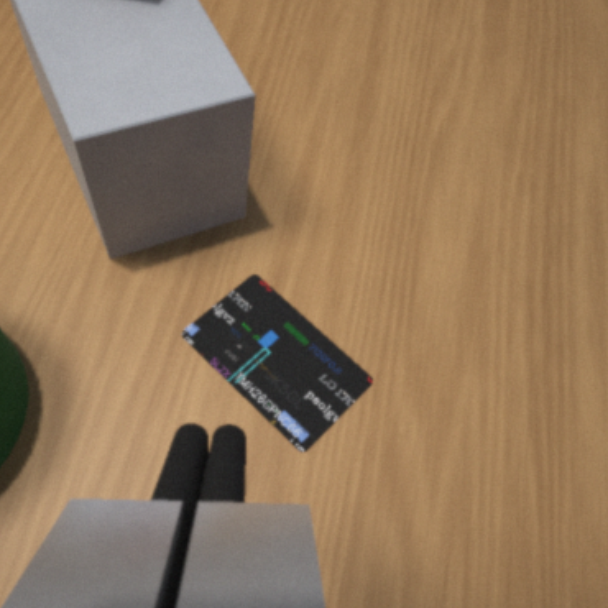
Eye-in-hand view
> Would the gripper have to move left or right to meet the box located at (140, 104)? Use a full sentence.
The box located at (140, 104) is positioned to the gripper's left.
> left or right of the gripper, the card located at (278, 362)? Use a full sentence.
With the gripper as reference, the card located at (278, 362) sits to the right.
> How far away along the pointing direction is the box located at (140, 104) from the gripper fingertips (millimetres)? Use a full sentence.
Projected onto the approach axis, the distance from the fingertips to the box located at (140, 104) comes to 127mm.
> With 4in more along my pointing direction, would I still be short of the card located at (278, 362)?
yes
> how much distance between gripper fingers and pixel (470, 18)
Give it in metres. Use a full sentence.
The distance from the fingertips to pixel (470, 18) is 0.415m.
